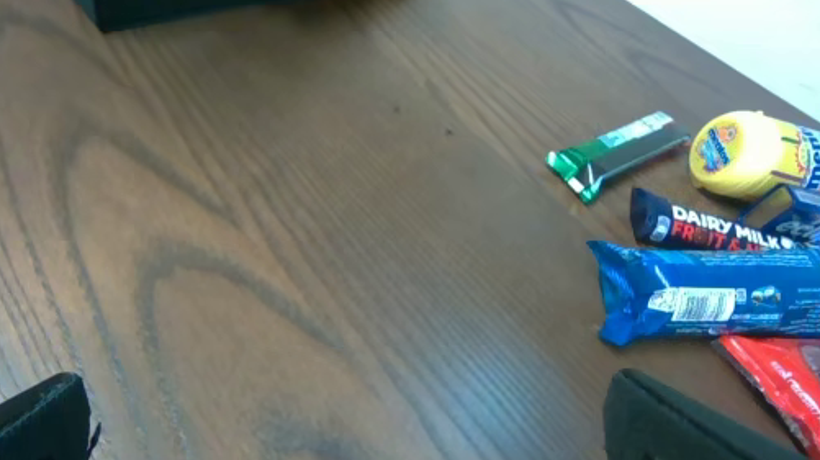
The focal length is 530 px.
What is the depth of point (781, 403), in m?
0.247
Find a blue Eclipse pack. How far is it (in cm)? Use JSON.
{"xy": [771, 292], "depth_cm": 26.5}
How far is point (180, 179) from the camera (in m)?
0.276
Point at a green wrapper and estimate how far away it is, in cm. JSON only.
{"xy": [585, 164], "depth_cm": 33.3}
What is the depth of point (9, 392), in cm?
19.6
